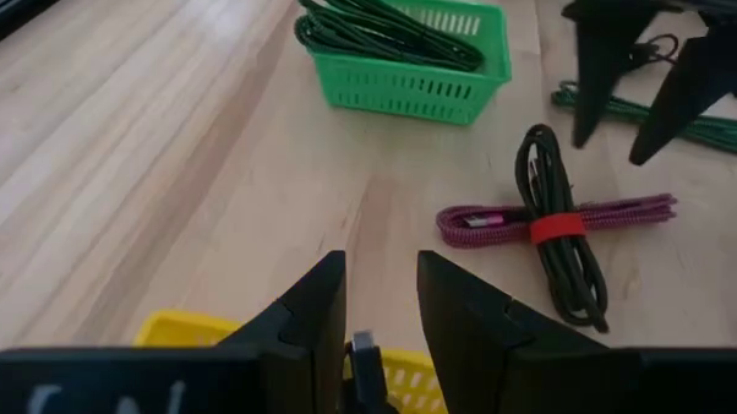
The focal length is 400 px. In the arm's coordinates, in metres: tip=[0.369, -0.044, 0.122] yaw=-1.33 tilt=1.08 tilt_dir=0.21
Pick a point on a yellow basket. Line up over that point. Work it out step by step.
Yellow basket: at (172, 328)
Spot straight below the gripper: (365, 354)
Error right in the picture ≈ -0.082 m
Error up in the picture ≈ 0.013 m
Picture right, in the arm's axes = (cos(yaw), sin(yaw)) = (cos(-1.33), sin(-1.33)) = (0.238, -0.971)
Picture up, in the arm's axes = (-sin(yaw), cos(yaw)) = (0.971, 0.238)
Move = error right · picture right + error up · picture up = -0.082 · (0.238, -0.971) + 0.013 · (0.971, 0.238) = (-0.007, 0.083) m
New position = tip + move = (0.369, -0.044) + (-0.007, 0.083) = (0.362, 0.039) m
Distance to move = √((-0.007)² + 0.083²) = 0.083 m
Lined up to begin with (within 0.02 m)? 0.083 ≥ 0.02, so no
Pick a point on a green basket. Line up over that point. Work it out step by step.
Green basket: at (441, 94)
Spot straight below the gripper: (365, 354)
Error right in the picture ≈ 0.064 m
Error up in the picture ≈ 0.207 m
Picture right, in the arm's axes = (cos(yaw), sin(yaw)) = (cos(-1.33), sin(-1.33)) = (0.238, -0.971)
Picture up, in the arm's axes = (-sin(yaw), cos(yaw)) = (0.971, 0.238)
Move = error right · picture right + error up · picture up = 0.064 · (0.238, -0.971) + 0.207 · (0.971, 0.238) = (0.216, -0.013) m
New position = tip + move = (0.369, -0.044) + (0.216, -0.013) = (0.585, -0.057) m
Distance to move = √(0.216² + (-0.013)²) = 0.216 m
Lined up to begin with (within 0.02 m)? 0.216 ≥ 0.02, so no
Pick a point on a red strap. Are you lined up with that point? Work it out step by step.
Red strap: at (561, 224)
Spot straight below the gripper: (365, 354)
Error right in the picture ≈ 0.119 m
Error up in the picture ≈ 0.086 m
Picture right, in the arm's axes = (cos(yaw), sin(yaw)) = (cos(-1.33), sin(-1.33)) = (0.238, -0.971)
Picture up, in the arm's axes = (-sin(yaw), cos(yaw)) = (0.971, 0.238)
Move = error right · picture right + error up · picture up = 0.119 · (0.238, -0.971) + 0.086 · (0.971, 0.238) = (0.112, -0.095) m
New position = tip + move = (0.369, -0.044) + (0.112, -0.095) = (0.481, -0.139) m
Distance to move = √(0.112² + (-0.095)²) = 0.147 m
Lined up (within 0.02 m)? 0.147 ≥ 0.02, so no
